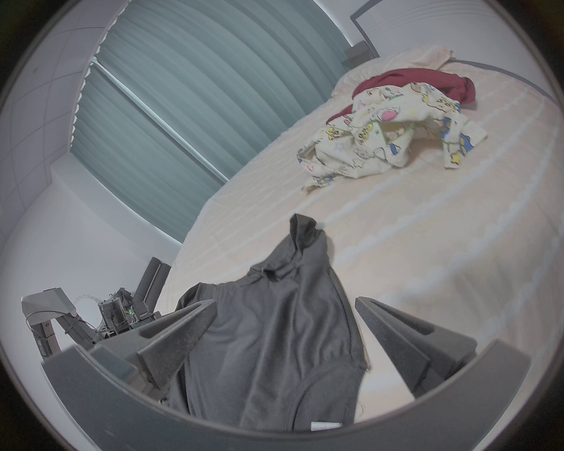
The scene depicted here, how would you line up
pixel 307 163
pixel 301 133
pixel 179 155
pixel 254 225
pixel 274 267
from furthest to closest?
pixel 179 155
pixel 301 133
pixel 254 225
pixel 307 163
pixel 274 267

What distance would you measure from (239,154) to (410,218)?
1.584 meters

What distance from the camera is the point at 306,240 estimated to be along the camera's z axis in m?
0.245

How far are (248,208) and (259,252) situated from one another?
246mm

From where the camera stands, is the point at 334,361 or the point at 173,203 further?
the point at 173,203

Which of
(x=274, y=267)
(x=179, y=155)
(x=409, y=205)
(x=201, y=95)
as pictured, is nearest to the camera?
(x=409, y=205)

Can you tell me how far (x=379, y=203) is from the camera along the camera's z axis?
0.205 metres

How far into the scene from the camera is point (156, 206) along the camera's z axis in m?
1.806

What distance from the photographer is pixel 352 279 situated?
173 millimetres

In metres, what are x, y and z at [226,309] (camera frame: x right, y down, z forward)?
(-0.115, 0.174, 0.284)

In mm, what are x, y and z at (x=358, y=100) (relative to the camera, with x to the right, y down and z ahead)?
(173, -284, 260)

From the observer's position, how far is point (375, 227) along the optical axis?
0.189 meters

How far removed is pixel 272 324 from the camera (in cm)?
19.5

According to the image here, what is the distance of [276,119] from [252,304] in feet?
4.853

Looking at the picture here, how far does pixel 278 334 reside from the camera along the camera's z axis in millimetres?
181

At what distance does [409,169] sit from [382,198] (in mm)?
73

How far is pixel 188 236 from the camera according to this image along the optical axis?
3.615 ft

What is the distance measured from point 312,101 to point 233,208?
4.030 ft

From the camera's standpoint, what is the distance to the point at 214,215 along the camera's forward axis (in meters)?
0.855

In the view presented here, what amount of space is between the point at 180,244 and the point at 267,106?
244.4 centimetres

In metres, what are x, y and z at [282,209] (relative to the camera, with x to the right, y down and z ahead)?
(0.002, -0.042, 0.377)

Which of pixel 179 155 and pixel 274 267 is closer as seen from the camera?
pixel 274 267
